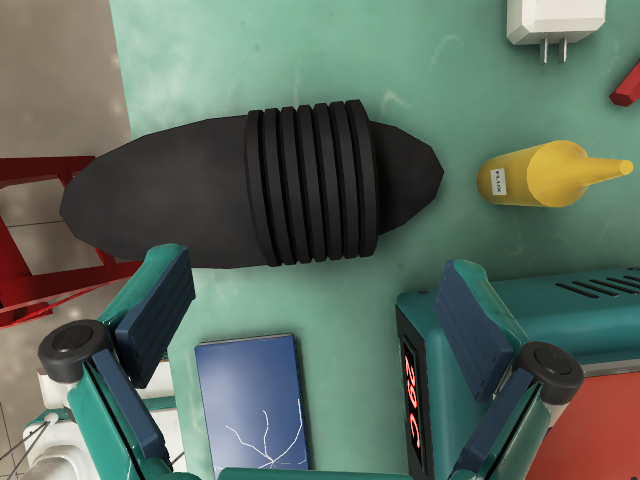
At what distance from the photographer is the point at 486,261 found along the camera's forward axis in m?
0.252

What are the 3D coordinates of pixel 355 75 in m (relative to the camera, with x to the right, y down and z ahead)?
(0.024, -0.112, 0.235)

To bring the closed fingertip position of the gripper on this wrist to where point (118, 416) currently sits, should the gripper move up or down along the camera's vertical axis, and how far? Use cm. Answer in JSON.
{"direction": "down", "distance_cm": 2.2}

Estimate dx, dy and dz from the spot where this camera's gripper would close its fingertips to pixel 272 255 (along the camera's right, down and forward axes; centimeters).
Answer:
(-2.7, -0.5, 6.9)

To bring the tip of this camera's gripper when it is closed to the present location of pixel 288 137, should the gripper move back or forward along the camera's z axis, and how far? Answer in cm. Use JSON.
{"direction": "forward", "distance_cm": 5.1}

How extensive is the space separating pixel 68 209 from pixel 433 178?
0.240m

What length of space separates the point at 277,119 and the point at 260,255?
0.287ft

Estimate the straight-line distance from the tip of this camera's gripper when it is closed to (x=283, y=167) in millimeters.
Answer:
76

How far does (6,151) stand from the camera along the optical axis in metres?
1.006

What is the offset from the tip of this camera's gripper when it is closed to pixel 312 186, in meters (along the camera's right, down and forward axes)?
(-0.003, -0.043, 0.048)

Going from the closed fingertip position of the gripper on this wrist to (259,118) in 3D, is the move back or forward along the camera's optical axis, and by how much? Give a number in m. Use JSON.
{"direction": "forward", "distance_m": 0.063}

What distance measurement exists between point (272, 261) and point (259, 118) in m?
0.084

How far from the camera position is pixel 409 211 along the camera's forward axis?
22.9cm

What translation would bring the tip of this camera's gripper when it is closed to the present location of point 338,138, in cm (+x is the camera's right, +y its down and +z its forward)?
(1.1, -6.9, 5.1)

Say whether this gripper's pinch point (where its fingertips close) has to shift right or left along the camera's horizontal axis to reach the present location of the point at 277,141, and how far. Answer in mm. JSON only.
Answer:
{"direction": "left", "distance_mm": 22}

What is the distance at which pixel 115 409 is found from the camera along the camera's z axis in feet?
0.236

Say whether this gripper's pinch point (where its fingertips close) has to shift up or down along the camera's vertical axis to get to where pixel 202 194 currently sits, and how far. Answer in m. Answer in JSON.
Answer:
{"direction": "up", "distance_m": 0.044}

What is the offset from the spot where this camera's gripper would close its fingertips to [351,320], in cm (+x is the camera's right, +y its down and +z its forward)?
(2.5, 4.5, 12.0)

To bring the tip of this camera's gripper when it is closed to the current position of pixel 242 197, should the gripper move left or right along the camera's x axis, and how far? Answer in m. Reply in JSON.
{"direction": "left", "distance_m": 0.050}

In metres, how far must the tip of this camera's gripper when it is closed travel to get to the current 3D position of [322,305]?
0.123
